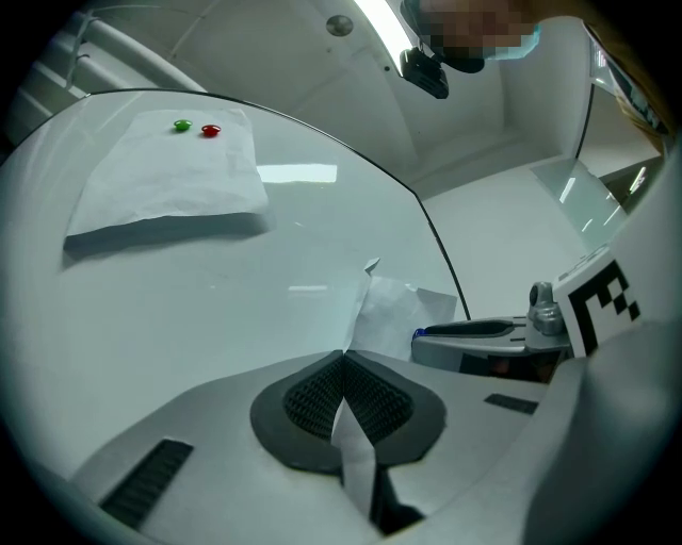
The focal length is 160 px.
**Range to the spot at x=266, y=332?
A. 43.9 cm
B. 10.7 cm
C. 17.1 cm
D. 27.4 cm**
B.

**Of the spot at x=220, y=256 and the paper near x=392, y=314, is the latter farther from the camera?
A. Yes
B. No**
A.

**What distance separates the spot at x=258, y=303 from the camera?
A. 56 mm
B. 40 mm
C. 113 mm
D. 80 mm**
C.

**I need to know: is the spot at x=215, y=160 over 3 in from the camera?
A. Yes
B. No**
A.

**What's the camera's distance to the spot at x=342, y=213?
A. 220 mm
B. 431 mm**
A.

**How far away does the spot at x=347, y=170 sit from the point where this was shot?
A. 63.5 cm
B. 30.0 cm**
B.

